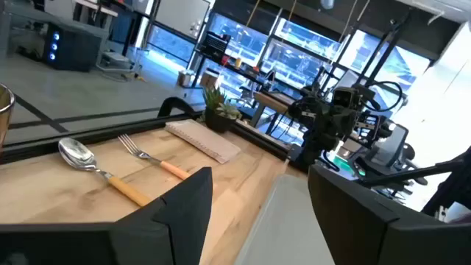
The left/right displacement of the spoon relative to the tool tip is 245 millimeters to the left.
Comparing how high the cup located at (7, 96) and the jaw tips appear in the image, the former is higher.
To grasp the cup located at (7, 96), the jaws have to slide left.
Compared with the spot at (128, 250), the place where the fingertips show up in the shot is higher.
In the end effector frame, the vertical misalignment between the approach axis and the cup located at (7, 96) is 28 millimeters up.
